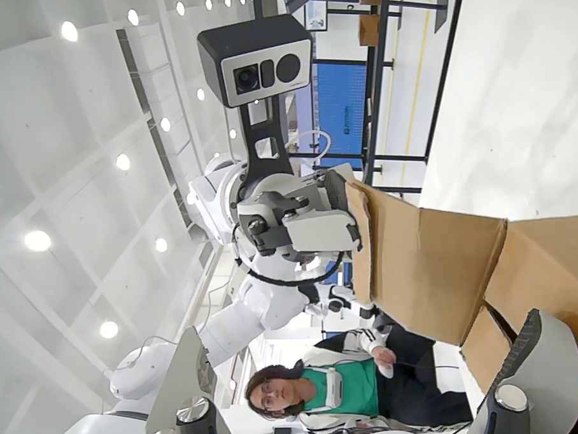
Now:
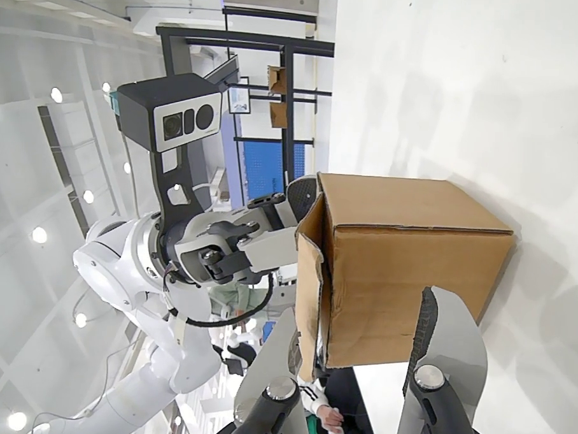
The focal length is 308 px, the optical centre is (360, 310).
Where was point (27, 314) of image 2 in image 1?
[115, 236]
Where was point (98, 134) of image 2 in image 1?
[173, 58]
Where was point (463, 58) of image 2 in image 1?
out of view
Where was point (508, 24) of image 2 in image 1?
out of view
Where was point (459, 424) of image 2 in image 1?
on the gripper
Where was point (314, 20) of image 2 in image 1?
out of view
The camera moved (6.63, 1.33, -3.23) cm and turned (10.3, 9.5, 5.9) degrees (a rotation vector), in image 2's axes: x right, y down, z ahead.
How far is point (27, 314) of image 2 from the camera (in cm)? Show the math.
Same point in image 1: (115, 236)
Lens distortion: too large to triangulate
Estimated depth ≈ 324.0 cm
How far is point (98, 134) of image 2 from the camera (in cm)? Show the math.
Same point in image 1: (173, 58)
Lens distortion: too large to triangulate
Estimated depth ≈ 407.3 cm
